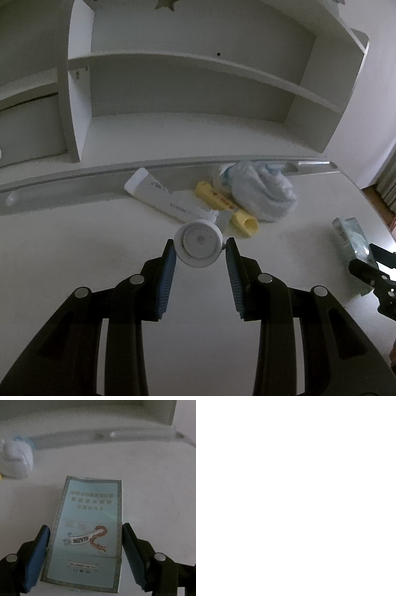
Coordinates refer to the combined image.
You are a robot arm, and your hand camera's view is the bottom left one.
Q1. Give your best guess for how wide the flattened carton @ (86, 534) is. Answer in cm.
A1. 5.4 cm.

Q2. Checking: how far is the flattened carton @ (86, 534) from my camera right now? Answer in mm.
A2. 115 mm.

